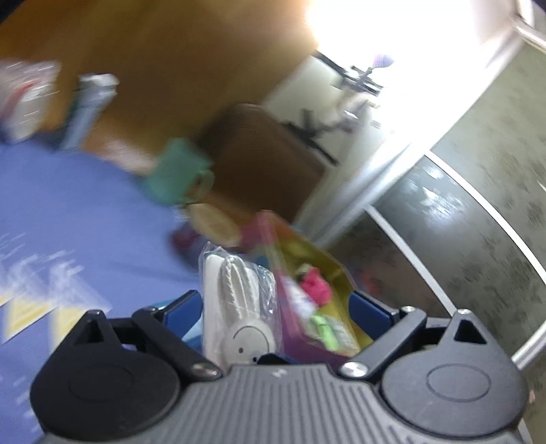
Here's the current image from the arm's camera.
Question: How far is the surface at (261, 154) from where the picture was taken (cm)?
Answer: 56.0 centimeters.

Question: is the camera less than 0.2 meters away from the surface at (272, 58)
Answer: No.

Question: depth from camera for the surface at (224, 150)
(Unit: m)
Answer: 0.511 meters.

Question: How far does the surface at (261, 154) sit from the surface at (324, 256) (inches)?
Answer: 12.1 inches.

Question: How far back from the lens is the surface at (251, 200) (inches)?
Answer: 24.9 inches.

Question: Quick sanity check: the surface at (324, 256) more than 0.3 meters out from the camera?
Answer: Yes.

